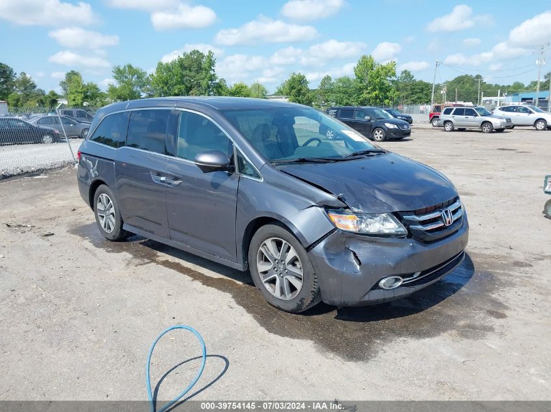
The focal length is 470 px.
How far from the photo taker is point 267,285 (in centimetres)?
414

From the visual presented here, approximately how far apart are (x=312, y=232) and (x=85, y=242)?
13.1ft

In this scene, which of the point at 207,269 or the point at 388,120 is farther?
the point at 388,120

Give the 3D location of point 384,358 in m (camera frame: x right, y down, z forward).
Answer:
(0.78, 1.10, 3.35)

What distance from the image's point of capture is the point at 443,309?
411 cm

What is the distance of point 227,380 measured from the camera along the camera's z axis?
10.3ft

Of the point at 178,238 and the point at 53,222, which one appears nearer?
the point at 178,238

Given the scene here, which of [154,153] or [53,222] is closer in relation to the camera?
[154,153]

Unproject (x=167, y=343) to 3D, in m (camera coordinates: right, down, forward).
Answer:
(-0.84, 1.07, 3.62)

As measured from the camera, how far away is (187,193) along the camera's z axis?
4.69 m

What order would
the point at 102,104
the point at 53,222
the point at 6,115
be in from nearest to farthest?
the point at 53,222 → the point at 6,115 → the point at 102,104

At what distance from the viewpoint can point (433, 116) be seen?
3919 cm

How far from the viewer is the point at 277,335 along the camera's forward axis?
3.71 meters

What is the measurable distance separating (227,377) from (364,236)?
1.44 meters

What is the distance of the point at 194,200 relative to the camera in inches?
182

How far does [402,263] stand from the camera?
11.7 feet

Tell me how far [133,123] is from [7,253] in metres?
2.37

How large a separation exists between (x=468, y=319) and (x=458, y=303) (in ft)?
1.09

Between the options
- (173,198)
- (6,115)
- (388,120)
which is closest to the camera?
(173,198)

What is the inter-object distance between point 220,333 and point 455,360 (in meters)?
1.78

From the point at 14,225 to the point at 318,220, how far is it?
5.88 meters

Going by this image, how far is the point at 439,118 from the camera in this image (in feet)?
104

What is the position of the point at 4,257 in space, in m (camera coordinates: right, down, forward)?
(-3.37, 0.64, 5.80)
